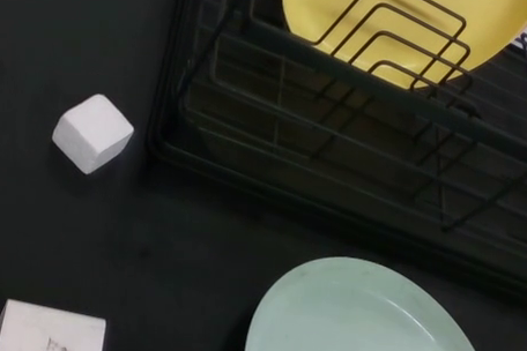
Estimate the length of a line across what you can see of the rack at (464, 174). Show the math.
Actual span ≈ 19.1 cm
Edges: (358, 237), (444, 7)
Apparent span = √((444 - 358)² + (237 - 7)²) = 246 px
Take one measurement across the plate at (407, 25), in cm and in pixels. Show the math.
Actual span ≈ 17.9 cm
Edges: (289, 25), (525, 25)
Apparent span = 525 - 289 = 236 px
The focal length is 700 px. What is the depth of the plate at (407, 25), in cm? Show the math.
Distance from the camera = focal length · actual span / apparent span = 700 · 17.9 / 236 = 53.1 cm
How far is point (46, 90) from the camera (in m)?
0.48
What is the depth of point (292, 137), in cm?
54.1
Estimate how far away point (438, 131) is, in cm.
63.0
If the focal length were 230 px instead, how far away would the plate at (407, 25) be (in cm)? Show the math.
Distance from the camera = focal length · actual span / apparent span = 230 · 17.9 / 236 = 17.4 cm
